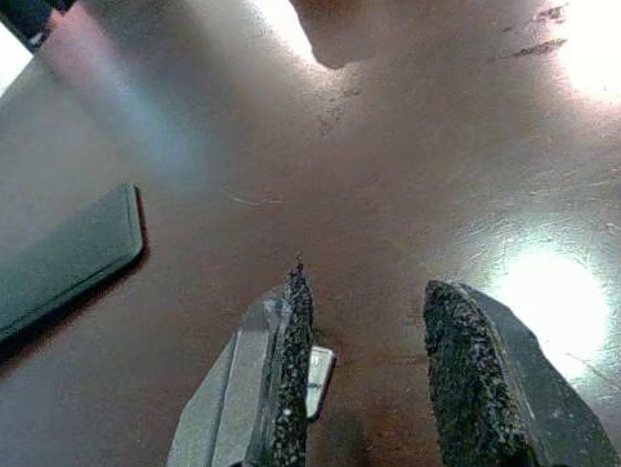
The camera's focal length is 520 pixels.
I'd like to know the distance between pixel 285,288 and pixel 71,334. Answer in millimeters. about 138 mm
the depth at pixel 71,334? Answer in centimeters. about 20.4 cm
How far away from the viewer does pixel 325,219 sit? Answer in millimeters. about 172 mm
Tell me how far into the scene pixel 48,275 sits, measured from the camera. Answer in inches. about 9.0 in
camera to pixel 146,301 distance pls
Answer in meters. about 0.194 m
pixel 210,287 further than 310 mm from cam no
